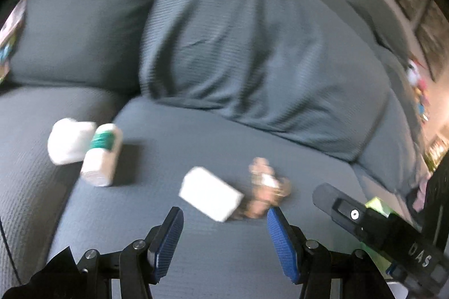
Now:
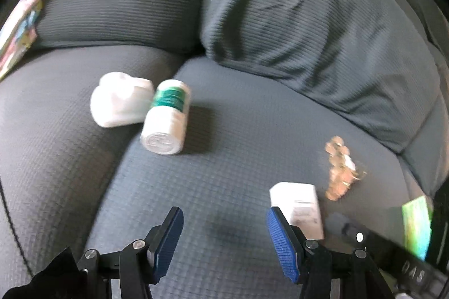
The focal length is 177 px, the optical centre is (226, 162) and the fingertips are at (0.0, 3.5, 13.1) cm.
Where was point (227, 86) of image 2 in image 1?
[158, 123]
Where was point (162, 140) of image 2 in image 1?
[96, 175]
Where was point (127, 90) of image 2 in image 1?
[74, 134]
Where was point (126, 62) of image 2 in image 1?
[76, 105]
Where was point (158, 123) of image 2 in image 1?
[92, 162]
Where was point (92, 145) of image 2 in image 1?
[50, 178]
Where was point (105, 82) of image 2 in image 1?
[57, 127]
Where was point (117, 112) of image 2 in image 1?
[67, 152]
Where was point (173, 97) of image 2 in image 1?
[104, 139]
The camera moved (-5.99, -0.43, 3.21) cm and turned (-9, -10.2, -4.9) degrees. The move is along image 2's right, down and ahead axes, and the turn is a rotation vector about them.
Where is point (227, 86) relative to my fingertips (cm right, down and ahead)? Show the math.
Same point in image 1: (158, 123)
Lens distortion: too large to triangulate
Depth ≈ 25.7 cm
Right of the camera ≈ 0.2 cm
Down from the camera ≈ -11.9 cm
Offset = (right, down, depth) − fingertips = (0.2, -11.9, 25.7) − (0.0, 3.5, 13.1) = (0.2, -15.4, 12.6) cm
Between the fingers? no
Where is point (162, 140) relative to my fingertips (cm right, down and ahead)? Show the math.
Same point in image 1: (96, 175)
Lens distortion: too large to triangulate
Depth ≈ 16.0 cm
Right of the camera ≈ -6.1 cm
Down from the camera ≈ -2.1 cm
Offset = (right, down, depth) − fingertips = (-6.1, -2.1, 16.0) − (0.0, 3.5, 13.1) = (-6.1, -5.6, 2.9) cm
Between the fingers? no
